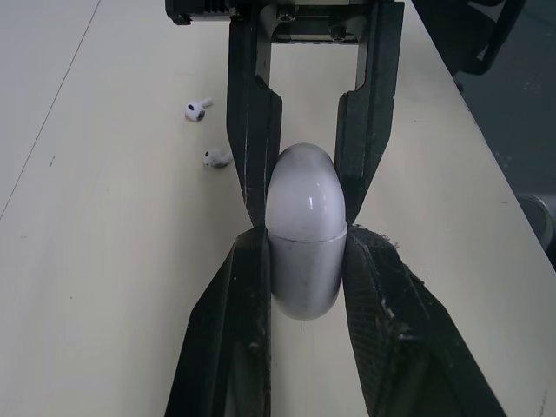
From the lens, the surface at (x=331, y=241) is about eighty millimetres away.
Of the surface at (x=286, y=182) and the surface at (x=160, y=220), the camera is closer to the surface at (x=286, y=182).
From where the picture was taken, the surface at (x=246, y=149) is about one hundred millimetres away.
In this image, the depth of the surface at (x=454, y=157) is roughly two hundred eighty millimetres.
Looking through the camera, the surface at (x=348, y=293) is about eighty-three millimetres away.
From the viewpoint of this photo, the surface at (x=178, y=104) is three hundred nineteen millimetres away.
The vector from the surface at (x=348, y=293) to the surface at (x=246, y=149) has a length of forty-nine millimetres.
